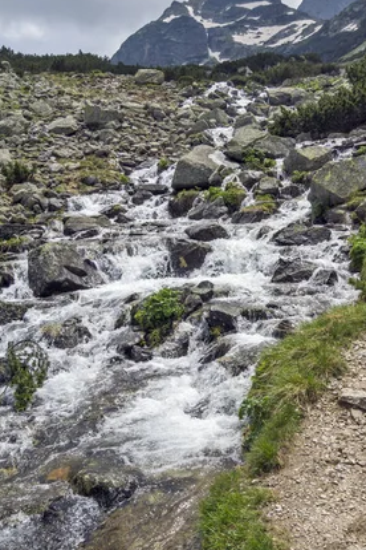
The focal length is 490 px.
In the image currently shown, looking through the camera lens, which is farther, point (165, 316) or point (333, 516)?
point (165, 316)

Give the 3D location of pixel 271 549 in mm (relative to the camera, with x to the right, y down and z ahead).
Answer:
(979, 3042, 5239)

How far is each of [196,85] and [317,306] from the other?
42.9m

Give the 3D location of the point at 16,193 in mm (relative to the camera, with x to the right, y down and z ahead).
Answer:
(-8264, -4046, 24887)

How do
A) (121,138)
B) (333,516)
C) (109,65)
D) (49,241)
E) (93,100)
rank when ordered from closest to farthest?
1. (333,516)
2. (49,241)
3. (121,138)
4. (93,100)
5. (109,65)

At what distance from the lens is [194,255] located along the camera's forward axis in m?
18.0

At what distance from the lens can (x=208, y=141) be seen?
108 feet

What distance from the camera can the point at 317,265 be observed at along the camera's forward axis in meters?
15.8

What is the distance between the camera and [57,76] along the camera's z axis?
5193 cm

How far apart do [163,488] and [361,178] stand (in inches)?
606

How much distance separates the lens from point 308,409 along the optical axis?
733 centimetres

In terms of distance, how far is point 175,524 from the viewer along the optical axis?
689cm

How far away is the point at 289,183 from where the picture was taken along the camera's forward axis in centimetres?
2356

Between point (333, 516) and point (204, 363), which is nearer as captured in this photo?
point (333, 516)

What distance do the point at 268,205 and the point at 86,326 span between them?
10573 millimetres

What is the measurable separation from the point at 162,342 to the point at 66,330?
2.95m

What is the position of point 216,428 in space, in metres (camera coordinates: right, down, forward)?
(0.67, 3.02, 9.43)

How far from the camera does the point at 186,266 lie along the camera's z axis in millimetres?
17967

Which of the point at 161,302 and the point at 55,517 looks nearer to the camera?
the point at 55,517

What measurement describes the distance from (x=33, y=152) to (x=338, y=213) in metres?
20.2

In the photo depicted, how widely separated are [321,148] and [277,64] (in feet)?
149

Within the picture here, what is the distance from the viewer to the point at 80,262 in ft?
58.8

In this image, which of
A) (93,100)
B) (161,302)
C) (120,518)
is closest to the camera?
(120,518)
